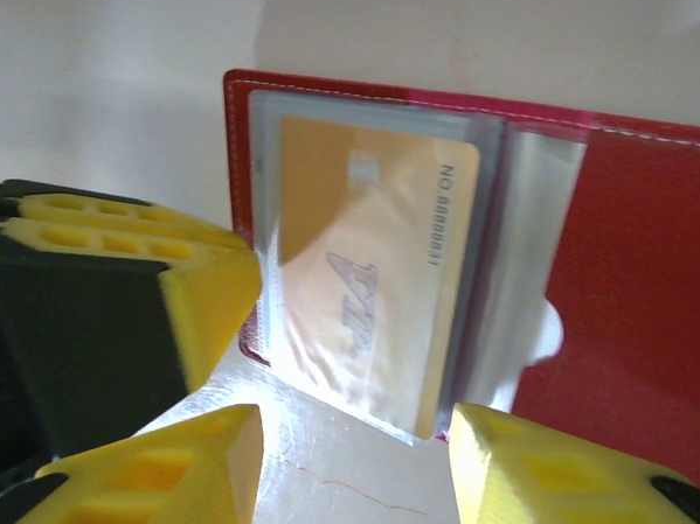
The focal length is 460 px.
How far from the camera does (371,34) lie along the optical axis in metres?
0.112

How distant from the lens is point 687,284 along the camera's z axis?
8.9cm

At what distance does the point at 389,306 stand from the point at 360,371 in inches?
1.03

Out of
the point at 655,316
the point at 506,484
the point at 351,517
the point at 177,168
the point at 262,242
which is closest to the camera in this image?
the point at 506,484

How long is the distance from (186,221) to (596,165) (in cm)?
11.4

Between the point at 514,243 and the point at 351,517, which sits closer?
the point at 514,243

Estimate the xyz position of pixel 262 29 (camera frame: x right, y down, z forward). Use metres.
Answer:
(-0.025, -0.065, 0.128)

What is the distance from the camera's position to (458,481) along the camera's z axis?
0.087 meters

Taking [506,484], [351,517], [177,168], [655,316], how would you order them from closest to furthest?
[506,484]
[655,316]
[177,168]
[351,517]

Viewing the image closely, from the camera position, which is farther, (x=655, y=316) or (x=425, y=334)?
(x=425, y=334)

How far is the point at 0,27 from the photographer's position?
198mm

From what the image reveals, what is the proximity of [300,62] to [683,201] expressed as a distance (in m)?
0.096

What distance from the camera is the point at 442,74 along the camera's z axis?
107mm

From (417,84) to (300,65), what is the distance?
0.116 ft

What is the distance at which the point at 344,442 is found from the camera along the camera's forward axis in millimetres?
174

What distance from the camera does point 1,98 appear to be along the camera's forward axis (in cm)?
22.0

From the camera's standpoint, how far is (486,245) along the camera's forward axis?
11.5 centimetres

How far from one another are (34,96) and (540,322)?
22.6 cm

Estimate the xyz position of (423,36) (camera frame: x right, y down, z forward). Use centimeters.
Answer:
(1.7, -5.2, 10.6)

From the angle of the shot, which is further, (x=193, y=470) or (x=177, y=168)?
(x=177, y=168)

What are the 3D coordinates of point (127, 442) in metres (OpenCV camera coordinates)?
(-0.035, 0.029, 0.073)

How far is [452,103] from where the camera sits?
0.351 feet

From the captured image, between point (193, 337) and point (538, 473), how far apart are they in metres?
0.080
